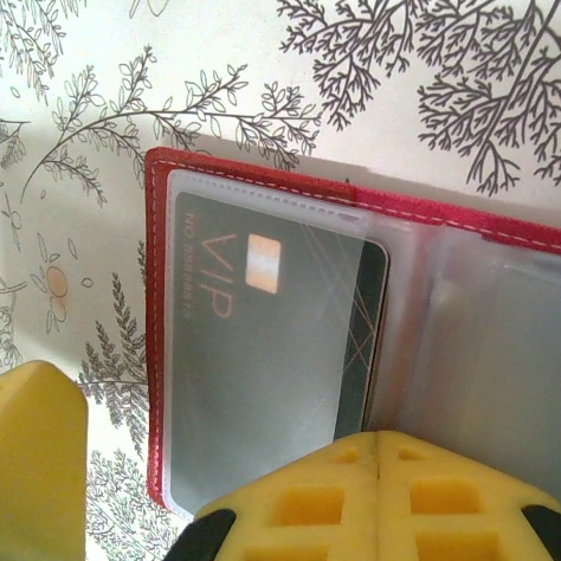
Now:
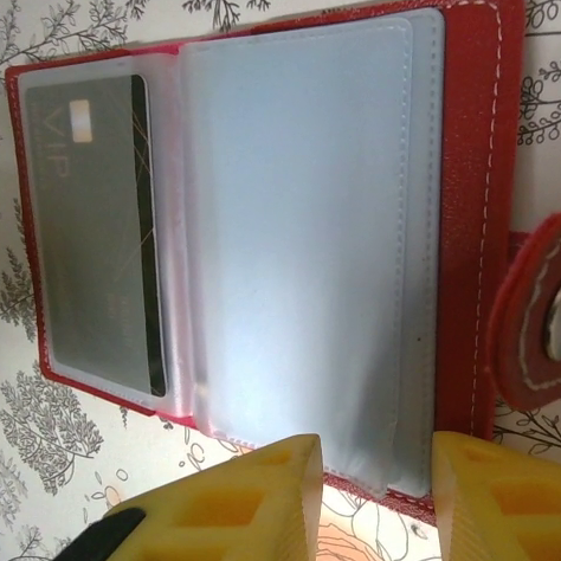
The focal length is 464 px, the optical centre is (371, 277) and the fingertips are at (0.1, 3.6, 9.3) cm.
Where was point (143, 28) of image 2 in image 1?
[348, 146]
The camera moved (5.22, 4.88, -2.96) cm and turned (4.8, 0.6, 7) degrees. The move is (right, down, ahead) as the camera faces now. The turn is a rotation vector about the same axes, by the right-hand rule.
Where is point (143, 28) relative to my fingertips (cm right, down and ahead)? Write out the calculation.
Match in image 1: (348, 146)
Lens distortion: small
Without the rotation = (348, 146) rotated by (-4.8, -0.6, -7) degrees = (330, 191)
Parallax in x = 330 - 143 = 187 px
Pixels from centre = 330 - 371 = -41 px
Depth = (focal length · move right - pixels from centre · move ahead) / parallax = (464 · 5.22 - (-41) · (-2.96)) / 187 = (2422.08 - 121.36) / 187 = 2300.72 / 187 = 12.3 cm
Right of the camera = (x - centre x) · depth / focal length = (143 - 371) · 12.3 / 464 = -6.0 cm
Down from the camera = (y - centre y) · depth / focal length = (28 - 277) · 12.3 / 464 = -6.6 cm
From the fingertips = (right, down, depth) - fingertips = (-6.0, -6.6, 12.3) - (0.1, 3.6, 9.3) = (-6.1, -10.2, 3.0) cm
Between the fingers? no
